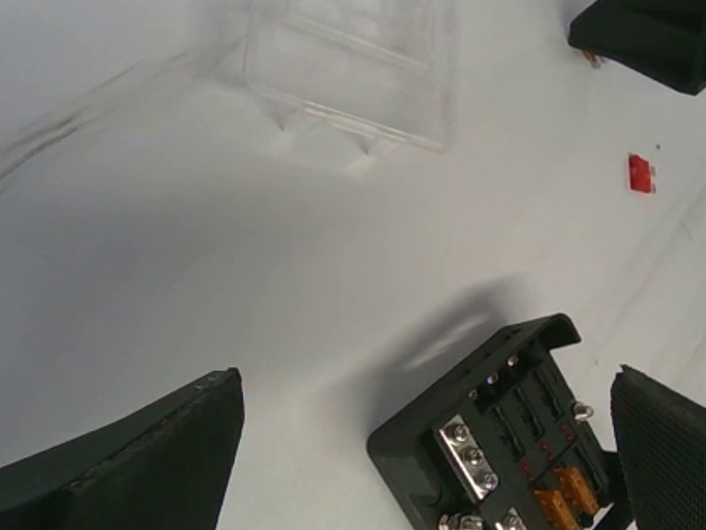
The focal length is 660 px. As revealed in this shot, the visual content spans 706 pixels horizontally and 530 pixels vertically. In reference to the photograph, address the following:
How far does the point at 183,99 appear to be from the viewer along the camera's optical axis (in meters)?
0.233

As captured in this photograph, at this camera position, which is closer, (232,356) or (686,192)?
(232,356)

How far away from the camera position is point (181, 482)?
0.118 m

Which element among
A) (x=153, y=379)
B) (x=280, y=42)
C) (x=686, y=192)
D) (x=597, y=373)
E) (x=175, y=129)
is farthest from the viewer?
(x=686, y=192)

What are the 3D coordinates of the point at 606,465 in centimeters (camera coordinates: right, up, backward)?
(10.4, -8.2, -25.6)

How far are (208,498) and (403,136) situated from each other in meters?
0.177

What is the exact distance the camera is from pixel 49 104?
0.214 m

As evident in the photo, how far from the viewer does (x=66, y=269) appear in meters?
0.205

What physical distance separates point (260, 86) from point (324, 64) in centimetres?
3.0

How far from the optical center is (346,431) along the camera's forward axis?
23.2 cm

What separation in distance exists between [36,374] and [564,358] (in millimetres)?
205

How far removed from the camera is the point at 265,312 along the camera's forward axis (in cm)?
22.9

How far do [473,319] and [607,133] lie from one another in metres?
0.138

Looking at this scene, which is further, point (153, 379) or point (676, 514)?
point (153, 379)

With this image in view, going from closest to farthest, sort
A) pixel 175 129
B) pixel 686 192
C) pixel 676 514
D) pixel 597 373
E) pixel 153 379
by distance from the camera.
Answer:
1. pixel 676 514
2. pixel 153 379
3. pixel 175 129
4. pixel 597 373
5. pixel 686 192

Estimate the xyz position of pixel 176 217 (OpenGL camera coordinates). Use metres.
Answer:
(-0.057, 0.015, -0.223)

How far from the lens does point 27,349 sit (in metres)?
0.196

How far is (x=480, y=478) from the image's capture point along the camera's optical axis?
0.220m

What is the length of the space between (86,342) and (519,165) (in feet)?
0.635

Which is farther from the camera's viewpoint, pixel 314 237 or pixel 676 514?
pixel 314 237

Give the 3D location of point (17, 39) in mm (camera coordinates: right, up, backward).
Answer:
(-101, 68, -214)

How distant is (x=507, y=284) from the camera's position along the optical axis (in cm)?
27.9

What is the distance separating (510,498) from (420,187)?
0.126 metres
